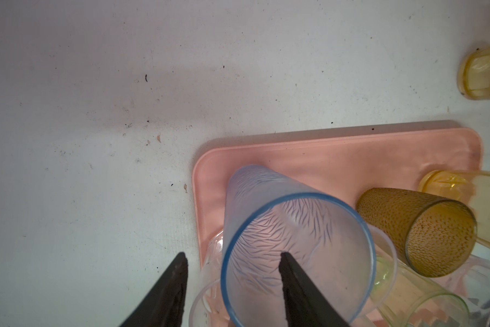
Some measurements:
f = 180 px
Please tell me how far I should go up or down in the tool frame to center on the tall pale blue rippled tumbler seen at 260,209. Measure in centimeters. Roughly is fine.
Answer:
Up 3 cm
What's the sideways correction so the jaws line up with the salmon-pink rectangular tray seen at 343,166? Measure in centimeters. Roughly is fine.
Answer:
Right 15 cm
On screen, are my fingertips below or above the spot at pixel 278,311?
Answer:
Above
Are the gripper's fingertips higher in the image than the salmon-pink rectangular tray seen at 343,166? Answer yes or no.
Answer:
No
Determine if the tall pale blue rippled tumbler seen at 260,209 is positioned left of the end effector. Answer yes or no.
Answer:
No
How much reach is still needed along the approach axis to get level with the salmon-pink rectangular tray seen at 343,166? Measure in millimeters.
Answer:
146 mm
